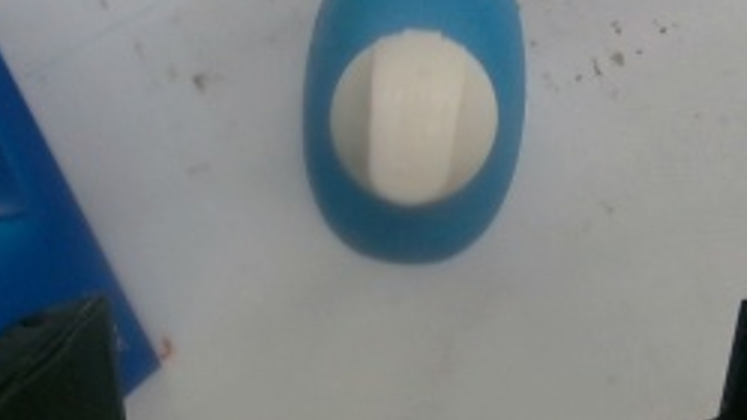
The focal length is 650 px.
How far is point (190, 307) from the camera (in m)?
0.335
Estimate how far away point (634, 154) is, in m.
0.305
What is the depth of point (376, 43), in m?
0.128
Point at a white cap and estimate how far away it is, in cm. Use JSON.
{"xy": [415, 97], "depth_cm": 11.9}
